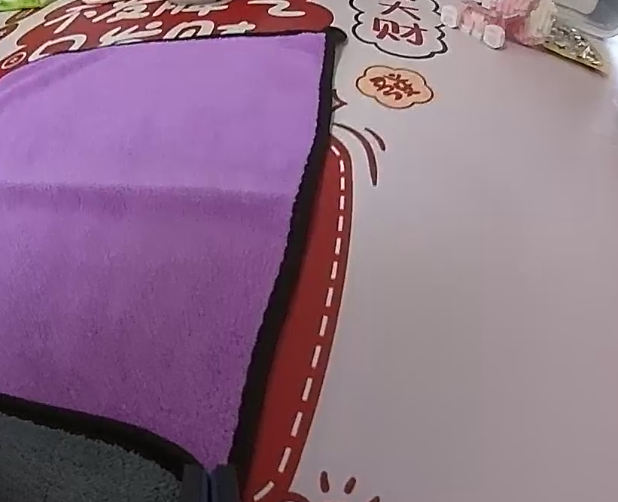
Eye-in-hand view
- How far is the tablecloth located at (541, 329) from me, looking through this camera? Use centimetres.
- 17.9 centimetres.
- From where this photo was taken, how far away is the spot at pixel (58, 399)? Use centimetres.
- 14.7 centimetres.
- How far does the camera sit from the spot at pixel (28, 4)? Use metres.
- 0.468 metres.
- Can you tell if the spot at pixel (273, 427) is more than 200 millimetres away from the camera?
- No.
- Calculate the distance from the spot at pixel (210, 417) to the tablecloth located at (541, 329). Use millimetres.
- 142 millimetres.
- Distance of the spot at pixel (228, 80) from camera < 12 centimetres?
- No.
